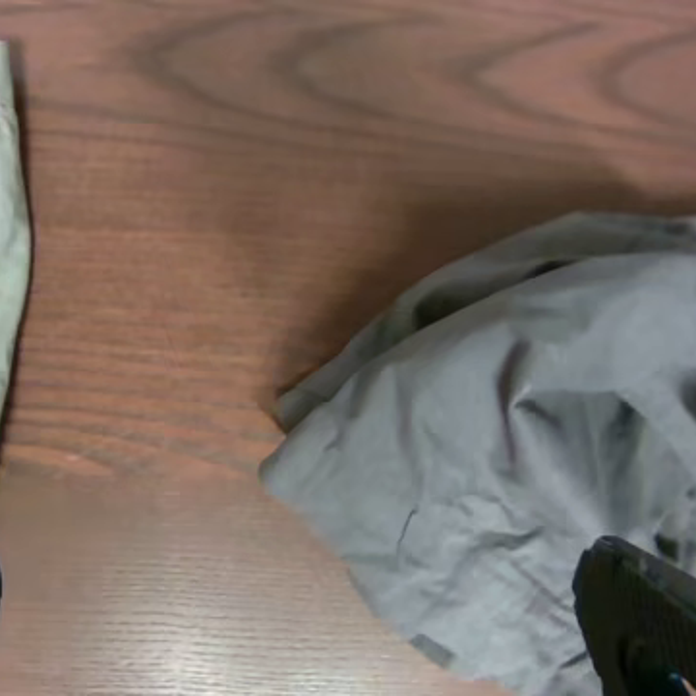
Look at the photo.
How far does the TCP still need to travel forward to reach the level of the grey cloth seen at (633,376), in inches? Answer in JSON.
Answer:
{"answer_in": 6}
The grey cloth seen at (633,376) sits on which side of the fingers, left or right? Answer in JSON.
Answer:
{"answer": "right"}
